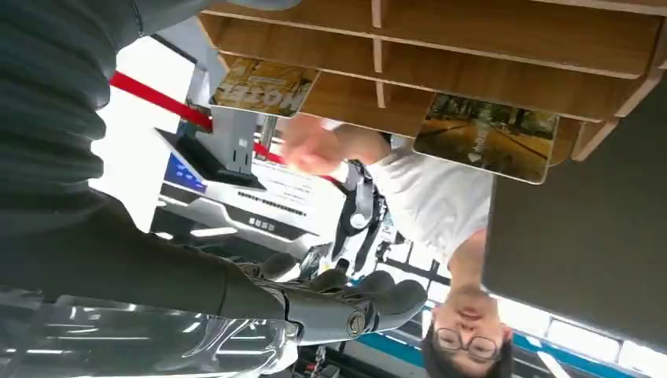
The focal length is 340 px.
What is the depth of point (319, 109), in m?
0.207
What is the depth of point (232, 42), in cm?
19.5
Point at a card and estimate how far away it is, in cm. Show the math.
Pixel: (491, 137)
Endpoints: (424, 120), (551, 151)
Span in pixels = sqrt((551 - 424)^2 + (151 - 120)^2) = 131 px
Physical span ≈ 5.4 cm
Depth = focal length * physical span / span in pixels = 340 * 5.4 / 131 = 14.0 cm
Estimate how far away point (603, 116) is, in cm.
14.0
